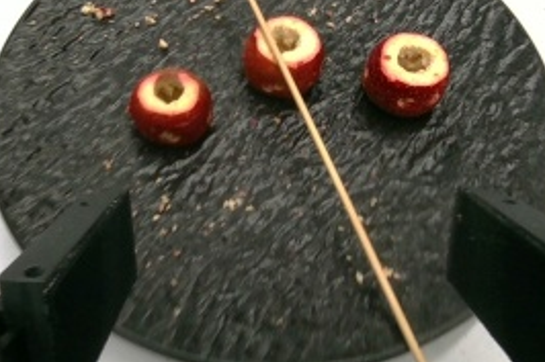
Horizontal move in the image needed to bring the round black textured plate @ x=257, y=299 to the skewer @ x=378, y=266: right.
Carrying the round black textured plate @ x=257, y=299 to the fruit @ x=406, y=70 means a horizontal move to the right in the frame.
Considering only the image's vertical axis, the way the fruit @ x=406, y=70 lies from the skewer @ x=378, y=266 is up.
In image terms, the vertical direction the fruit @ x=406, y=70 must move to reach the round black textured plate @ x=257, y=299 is down.
